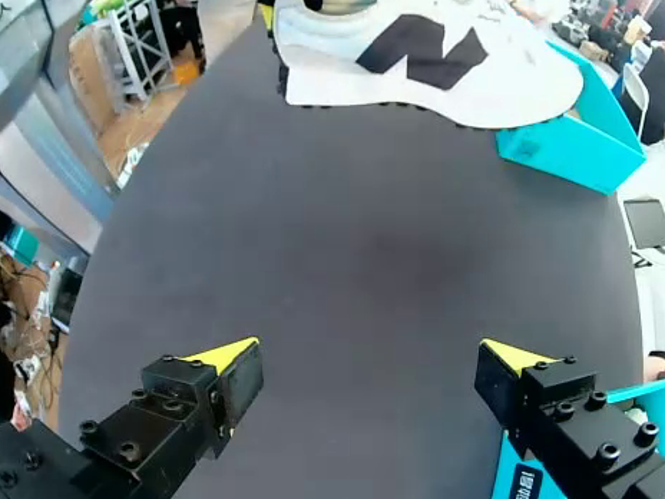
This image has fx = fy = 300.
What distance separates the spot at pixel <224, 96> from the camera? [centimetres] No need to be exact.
The range from the camera to the spot at pixel <224, 96> is 52 centimetres.

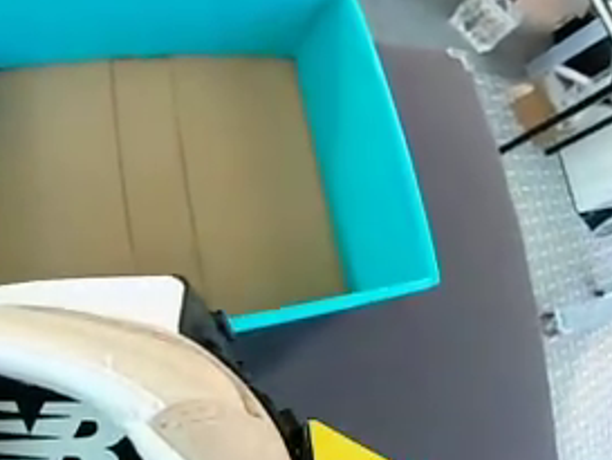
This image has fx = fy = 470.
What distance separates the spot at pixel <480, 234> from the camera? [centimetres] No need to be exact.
The range from the camera to the spot at pixel <480, 234> is 60 centimetres.

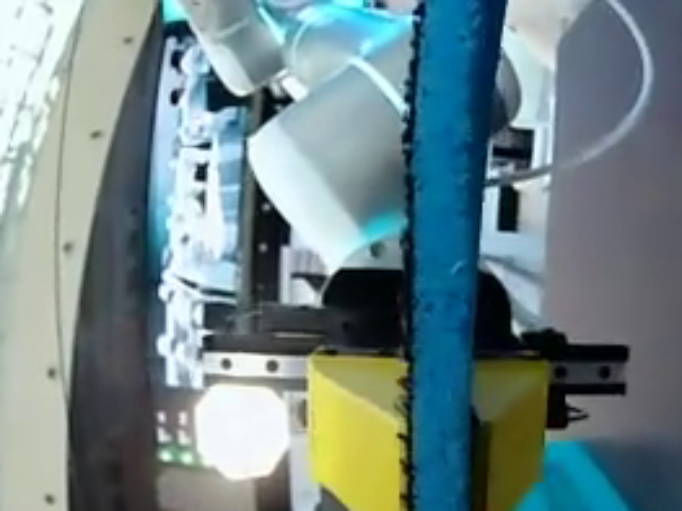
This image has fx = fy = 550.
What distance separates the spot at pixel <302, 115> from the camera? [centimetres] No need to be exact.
The range from the camera to the spot at pixel <302, 115> is 34 centimetres.

